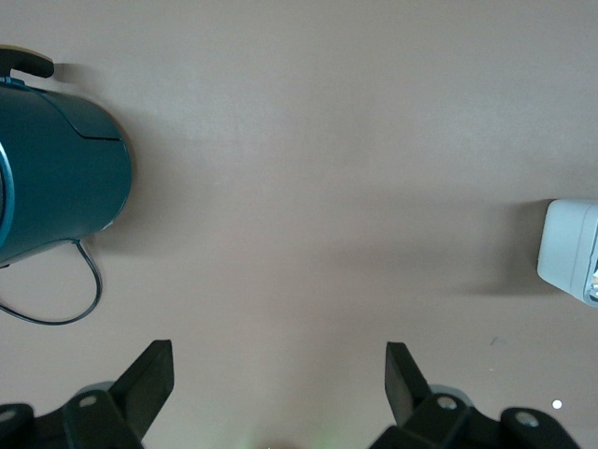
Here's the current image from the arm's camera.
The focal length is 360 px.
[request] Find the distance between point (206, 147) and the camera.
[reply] 0.591 m
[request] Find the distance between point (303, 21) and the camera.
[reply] 0.553 m
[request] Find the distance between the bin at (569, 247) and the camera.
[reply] 0.545 m
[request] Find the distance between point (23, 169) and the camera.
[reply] 0.366 m
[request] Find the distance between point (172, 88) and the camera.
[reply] 0.573 m
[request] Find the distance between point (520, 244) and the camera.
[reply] 0.621 m
